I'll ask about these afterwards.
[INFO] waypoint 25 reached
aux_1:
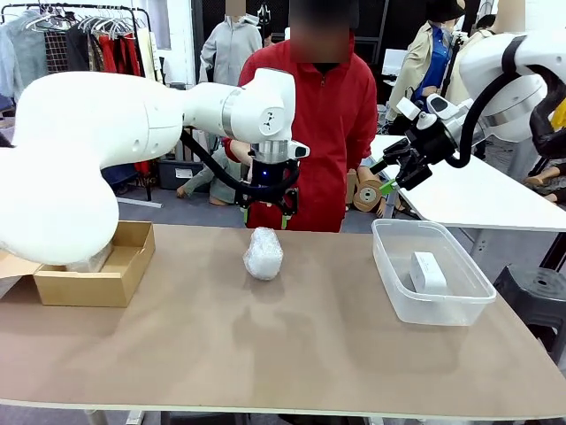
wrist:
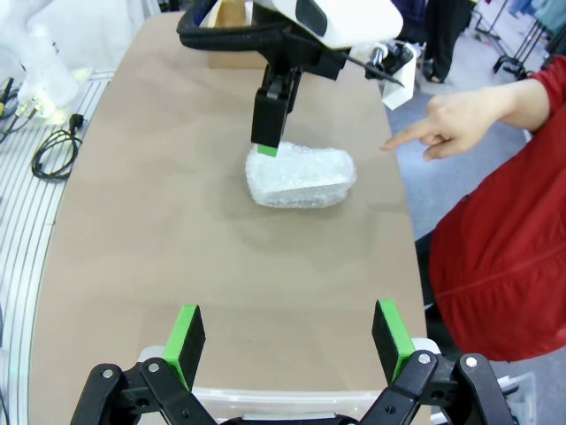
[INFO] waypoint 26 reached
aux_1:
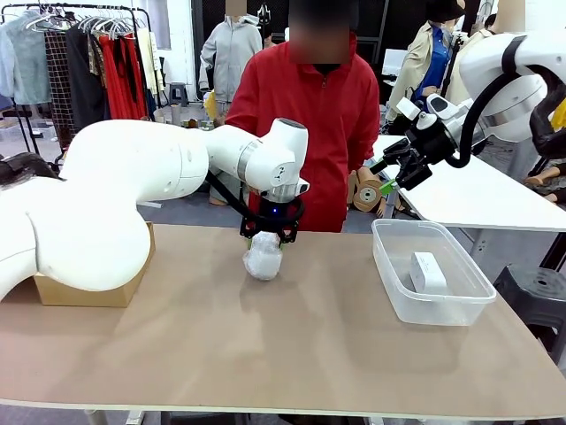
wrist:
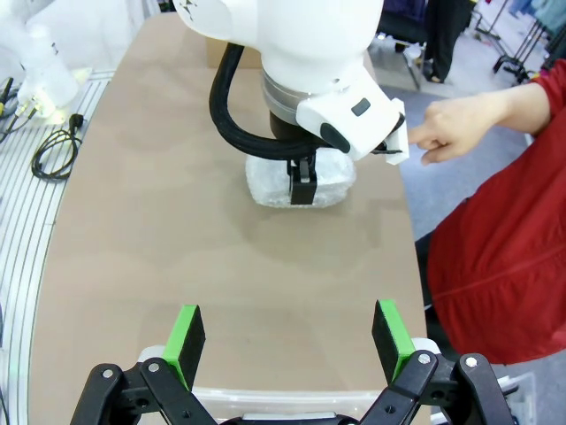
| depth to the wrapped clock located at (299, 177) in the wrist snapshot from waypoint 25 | 43.2cm. |
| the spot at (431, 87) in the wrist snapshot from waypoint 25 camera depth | 207.0cm. |
